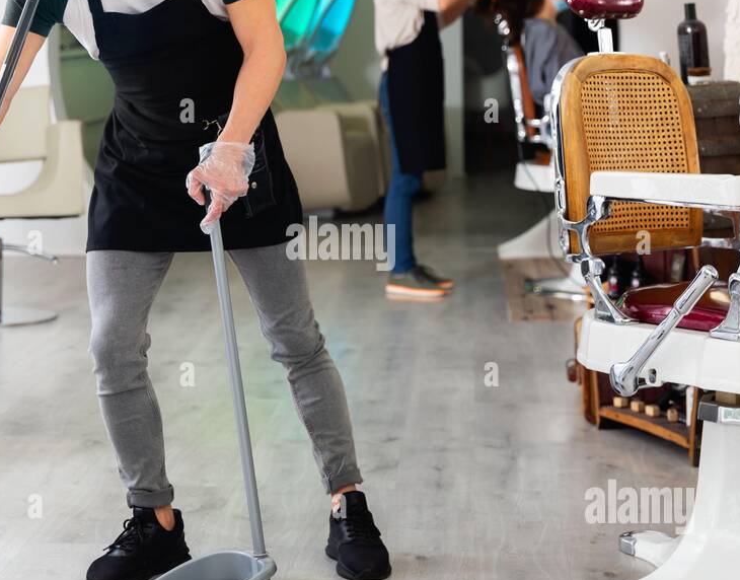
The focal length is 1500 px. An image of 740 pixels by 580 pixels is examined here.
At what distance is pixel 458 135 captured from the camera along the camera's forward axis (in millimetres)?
11219

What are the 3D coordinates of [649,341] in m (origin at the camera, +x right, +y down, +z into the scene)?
(0.47, 0.09, 2.56)

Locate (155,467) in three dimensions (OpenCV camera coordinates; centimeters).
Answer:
(-39, 33, 274)

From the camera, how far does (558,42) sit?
606 cm

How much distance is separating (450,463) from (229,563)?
1.09 meters

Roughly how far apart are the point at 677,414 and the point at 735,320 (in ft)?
4.45

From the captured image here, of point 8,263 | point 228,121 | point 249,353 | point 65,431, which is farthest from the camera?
point 8,263

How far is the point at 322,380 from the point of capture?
2.75 meters

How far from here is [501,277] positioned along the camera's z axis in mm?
6861

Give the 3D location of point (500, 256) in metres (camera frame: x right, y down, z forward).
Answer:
(0.65, -0.17, 7.53)

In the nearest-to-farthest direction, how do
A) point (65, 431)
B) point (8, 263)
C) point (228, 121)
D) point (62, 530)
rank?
1. point (228, 121)
2. point (62, 530)
3. point (65, 431)
4. point (8, 263)

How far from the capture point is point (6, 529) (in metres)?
3.08

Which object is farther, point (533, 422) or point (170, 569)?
point (533, 422)

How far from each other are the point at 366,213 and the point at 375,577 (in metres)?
7.09

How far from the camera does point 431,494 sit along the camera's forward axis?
3.36 meters

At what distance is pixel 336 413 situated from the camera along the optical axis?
277 cm

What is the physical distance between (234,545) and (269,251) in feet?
2.22

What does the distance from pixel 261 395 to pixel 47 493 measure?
1.12 meters

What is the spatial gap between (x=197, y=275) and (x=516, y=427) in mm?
3343

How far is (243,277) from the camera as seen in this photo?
2703 millimetres

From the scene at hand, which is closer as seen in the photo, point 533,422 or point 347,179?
point 533,422

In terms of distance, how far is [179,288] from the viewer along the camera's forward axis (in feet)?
21.8

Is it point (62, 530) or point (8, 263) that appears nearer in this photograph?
point (62, 530)
